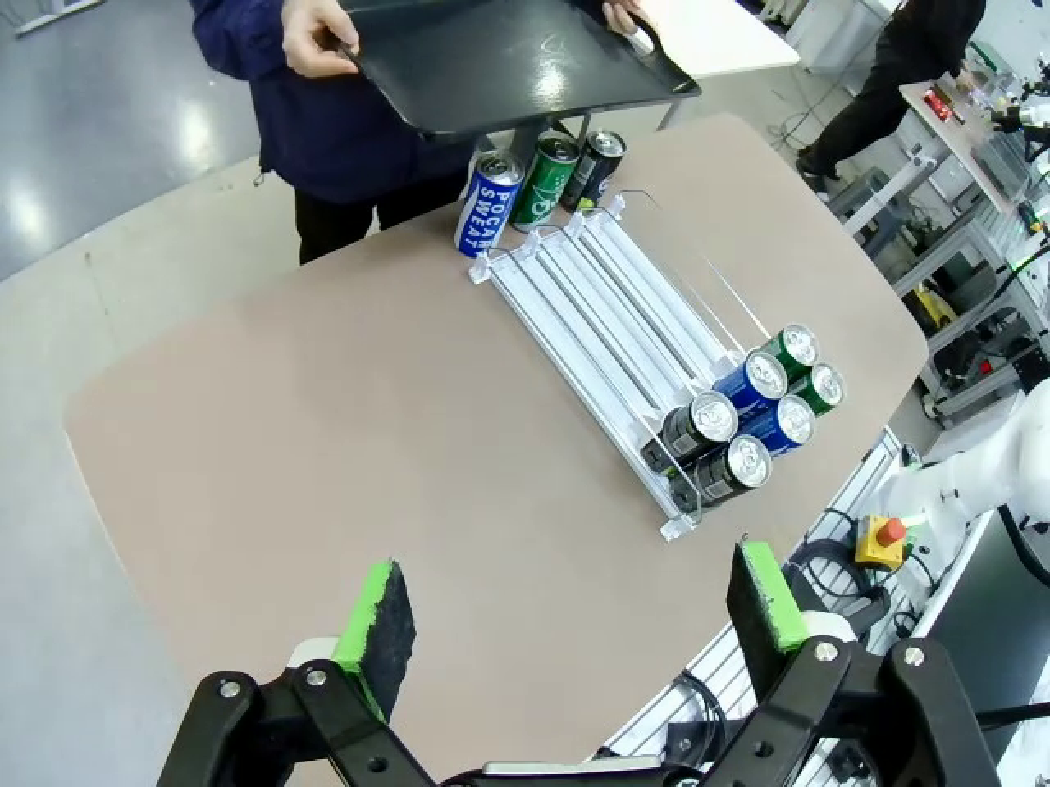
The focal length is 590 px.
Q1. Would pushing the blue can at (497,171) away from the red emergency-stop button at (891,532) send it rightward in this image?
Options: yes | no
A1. no

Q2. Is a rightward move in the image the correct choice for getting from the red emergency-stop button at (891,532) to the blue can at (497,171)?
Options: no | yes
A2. no

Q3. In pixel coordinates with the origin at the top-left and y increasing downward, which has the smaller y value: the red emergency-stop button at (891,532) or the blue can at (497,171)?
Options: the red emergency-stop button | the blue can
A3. the blue can

